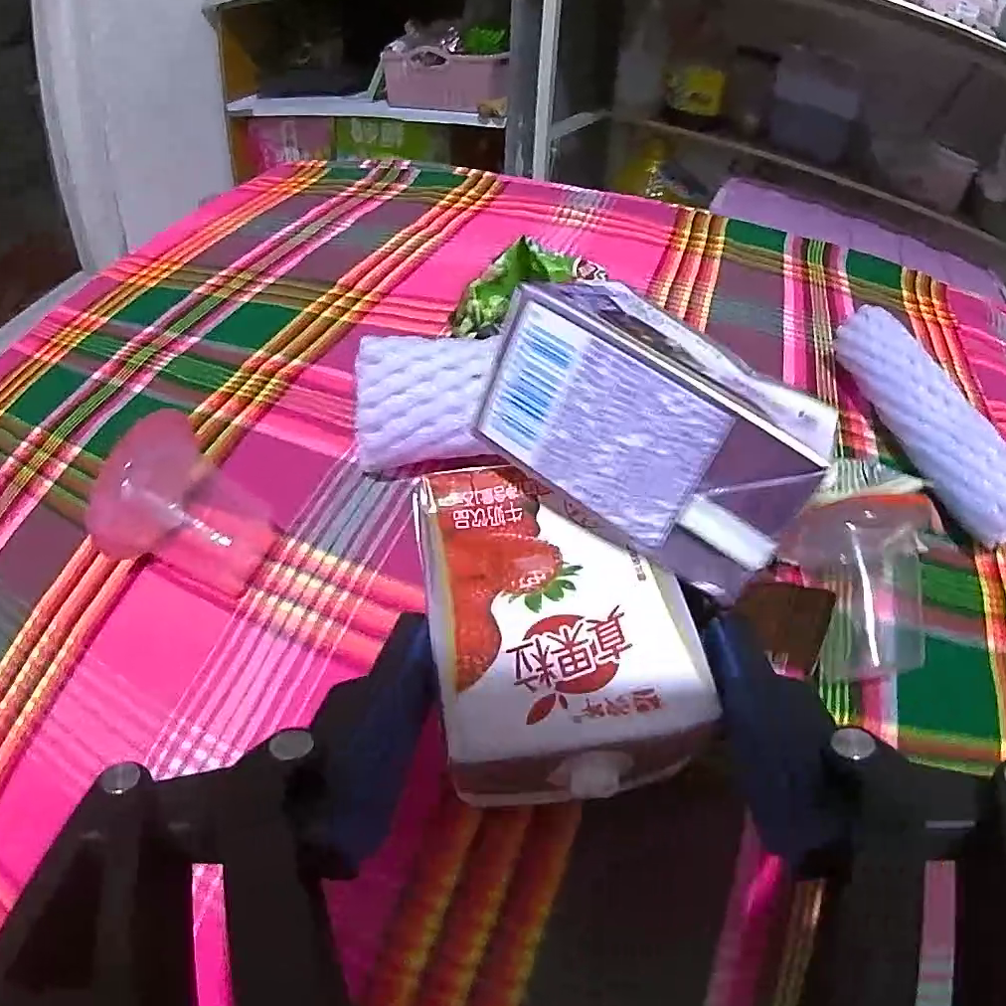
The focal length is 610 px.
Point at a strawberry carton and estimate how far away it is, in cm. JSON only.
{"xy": [563, 635], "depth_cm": 10.9}
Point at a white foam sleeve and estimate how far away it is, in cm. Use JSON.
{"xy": [422, 407], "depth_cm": 16.7}
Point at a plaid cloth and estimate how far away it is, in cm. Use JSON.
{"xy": [83, 326], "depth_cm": 23.6}
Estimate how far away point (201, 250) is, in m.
0.296
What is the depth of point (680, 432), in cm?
11.1
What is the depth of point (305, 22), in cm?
90.9
